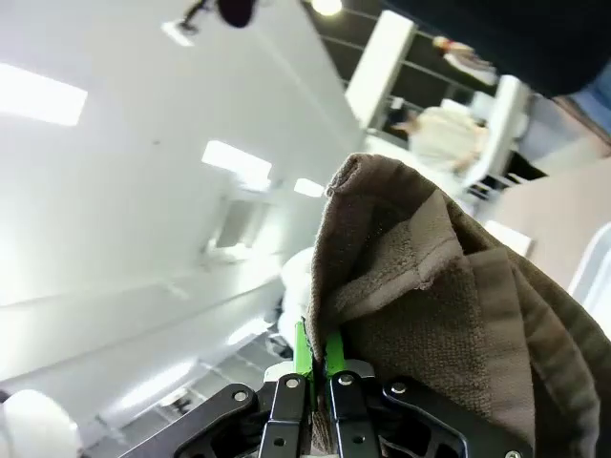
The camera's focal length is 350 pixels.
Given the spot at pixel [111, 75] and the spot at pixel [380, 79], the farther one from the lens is the spot at pixel [380, 79].
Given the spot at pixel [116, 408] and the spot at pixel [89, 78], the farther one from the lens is the spot at pixel [116, 408].
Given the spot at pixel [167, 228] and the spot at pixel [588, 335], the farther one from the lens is the spot at pixel [167, 228].
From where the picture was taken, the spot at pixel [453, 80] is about 4.85m away.
